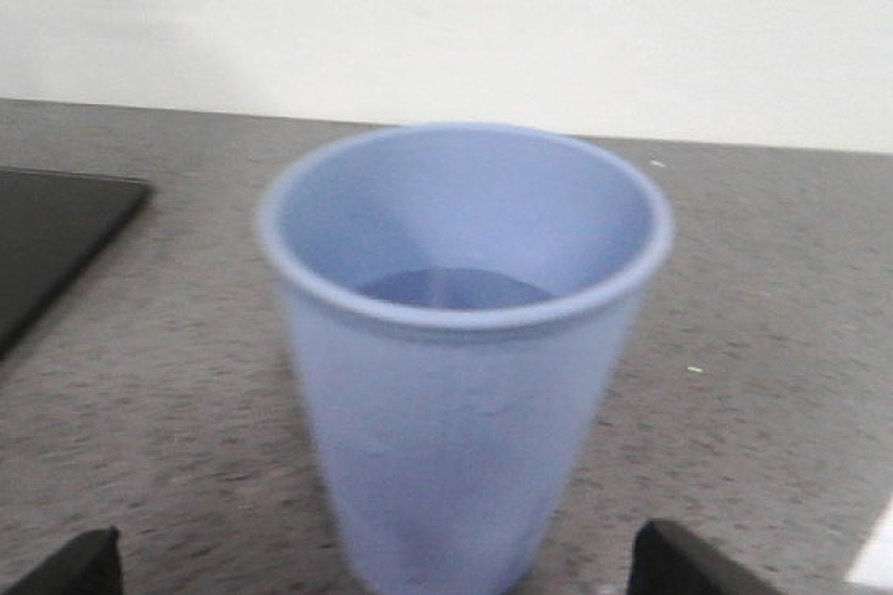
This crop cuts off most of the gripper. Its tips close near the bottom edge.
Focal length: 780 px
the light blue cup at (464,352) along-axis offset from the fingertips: 1 inch.
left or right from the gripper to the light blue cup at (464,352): Right.
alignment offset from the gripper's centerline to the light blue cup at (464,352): You'd move 13 mm to the right and 26 mm up.
